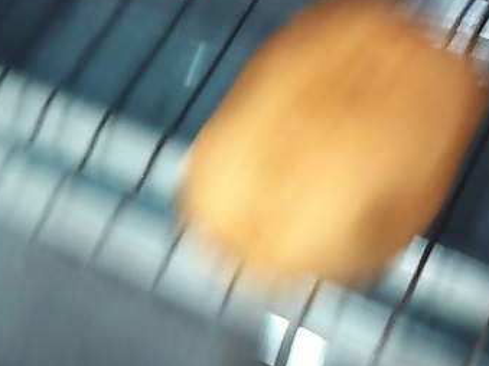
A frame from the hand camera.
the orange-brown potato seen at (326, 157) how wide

6.2 cm

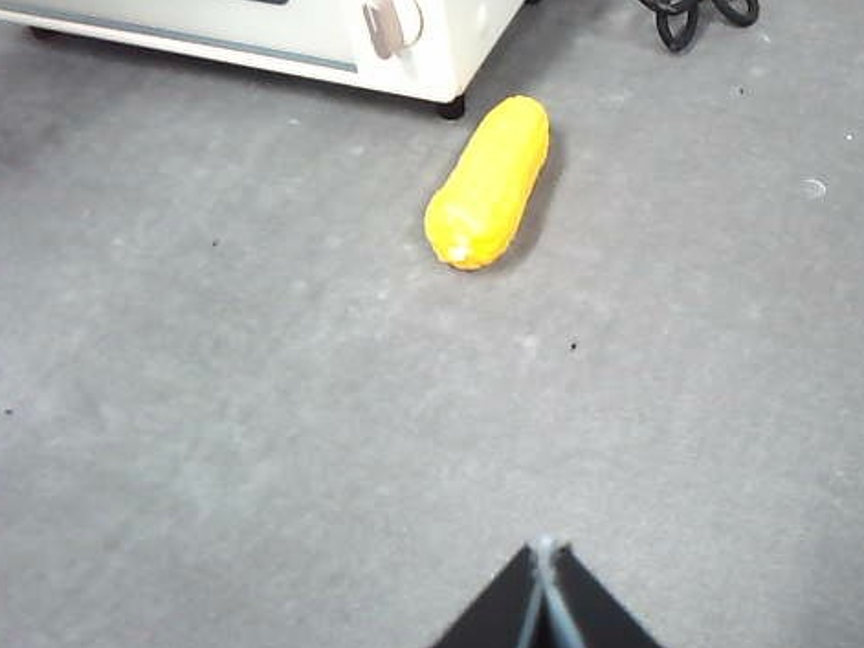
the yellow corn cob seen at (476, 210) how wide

4.2 cm

